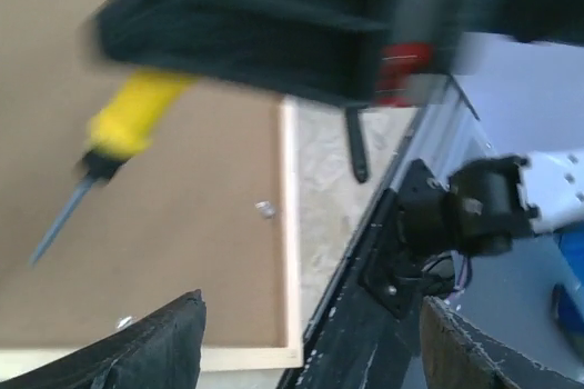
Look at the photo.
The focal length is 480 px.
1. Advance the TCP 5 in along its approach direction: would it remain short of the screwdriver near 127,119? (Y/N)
N
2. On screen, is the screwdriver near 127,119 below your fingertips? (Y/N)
N.
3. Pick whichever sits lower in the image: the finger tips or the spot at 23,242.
The finger tips are lower in the image.
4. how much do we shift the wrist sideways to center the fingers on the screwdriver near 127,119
Something like 2.4 in to the left.
